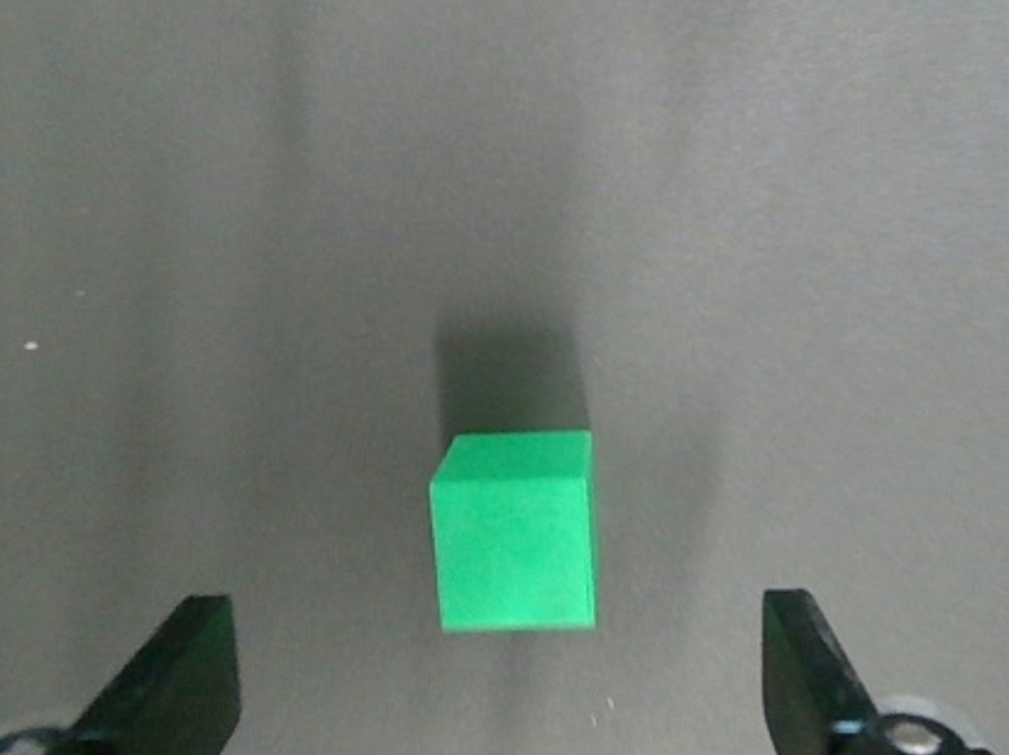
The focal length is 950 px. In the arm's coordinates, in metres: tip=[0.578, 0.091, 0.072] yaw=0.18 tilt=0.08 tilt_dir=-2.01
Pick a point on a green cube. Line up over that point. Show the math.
Green cube: pixel (516, 528)
Spot straight below the gripper: (522, 566)
Offset right in the picture ≈ -0.001 m
Offset up in the picture ≈ 0.008 m
Picture right, in the arm's axes = (cos(yaw), sin(yaw)) = (cos(0.18), sin(0.18)) = (0.984, 0.179)
Picture up, in the arm's axes = (-sin(yaw), cos(yaw)) = (-0.179, 0.984)
Move = offset right × picture right + offset up × picture up = -0.001 × (0.984, 0.179) + 0.008 × (-0.179, 0.984) = (-0.002, 0.008) m
New position = tip + move = (0.578, 0.091) + (-0.002, 0.008) = (0.576, 0.099) m
Length of the move = √((-0.002)² + 0.008²) = 0.008 m
Lined up to begin with (within 0.02 m)? 0.008 < 0.02, so yes
